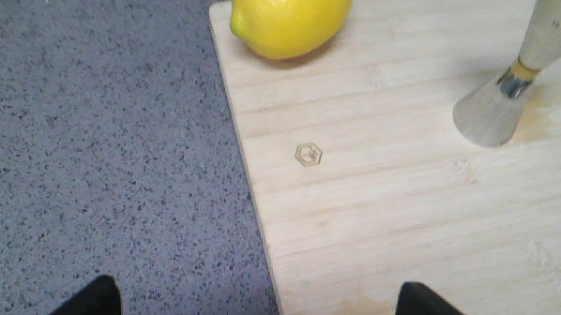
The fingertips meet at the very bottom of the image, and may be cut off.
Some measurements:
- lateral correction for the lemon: 1.7 centimetres to the right.
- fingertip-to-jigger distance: 23.5 centimetres.
